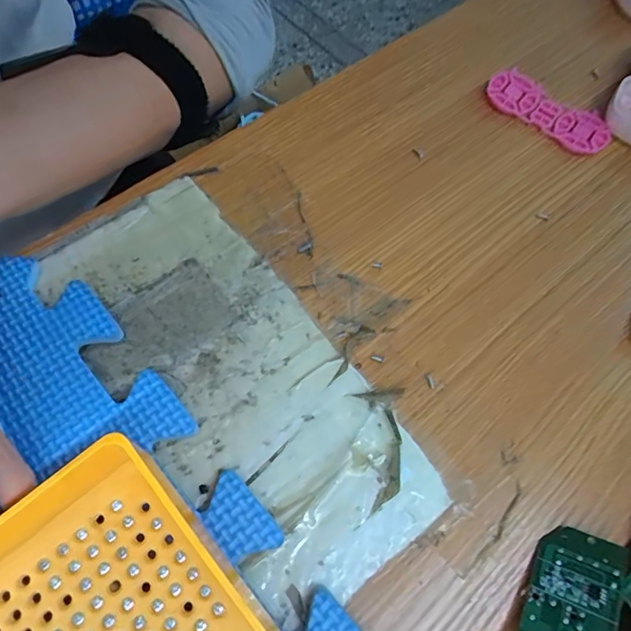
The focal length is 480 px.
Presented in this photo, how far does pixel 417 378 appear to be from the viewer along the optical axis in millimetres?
216

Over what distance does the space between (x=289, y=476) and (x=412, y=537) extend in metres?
0.054

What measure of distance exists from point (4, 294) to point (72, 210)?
0.102m

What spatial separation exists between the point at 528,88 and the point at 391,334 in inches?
7.30

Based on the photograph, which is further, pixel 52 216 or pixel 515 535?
pixel 52 216

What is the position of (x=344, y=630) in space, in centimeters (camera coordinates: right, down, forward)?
(1.0, 11.1, 16.8)

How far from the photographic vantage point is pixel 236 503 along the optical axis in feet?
0.596

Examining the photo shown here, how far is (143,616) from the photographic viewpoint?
6.17 inches

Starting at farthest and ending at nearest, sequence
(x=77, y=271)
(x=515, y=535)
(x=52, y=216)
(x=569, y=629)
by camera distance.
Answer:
(x=52, y=216) → (x=77, y=271) → (x=515, y=535) → (x=569, y=629)

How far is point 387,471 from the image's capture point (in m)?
0.195

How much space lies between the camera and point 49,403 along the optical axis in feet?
0.634

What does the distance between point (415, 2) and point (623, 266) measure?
1442 millimetres

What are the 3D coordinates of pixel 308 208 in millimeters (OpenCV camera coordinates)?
(-4, -56, 250)

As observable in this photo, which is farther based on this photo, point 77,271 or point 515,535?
point 77,271

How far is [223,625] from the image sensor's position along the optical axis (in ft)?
0.515

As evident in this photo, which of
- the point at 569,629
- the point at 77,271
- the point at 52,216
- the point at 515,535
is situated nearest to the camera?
the point at 569,629

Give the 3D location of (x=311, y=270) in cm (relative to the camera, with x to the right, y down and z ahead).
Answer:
(-0.2, -2.2, 23.5)

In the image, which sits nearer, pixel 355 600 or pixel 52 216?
pixel 355 600

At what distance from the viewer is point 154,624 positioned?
0.156 meters

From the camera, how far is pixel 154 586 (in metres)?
0.160

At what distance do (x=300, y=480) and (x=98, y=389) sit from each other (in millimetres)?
91

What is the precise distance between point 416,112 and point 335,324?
14.6cm

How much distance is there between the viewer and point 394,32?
1331 millimetres
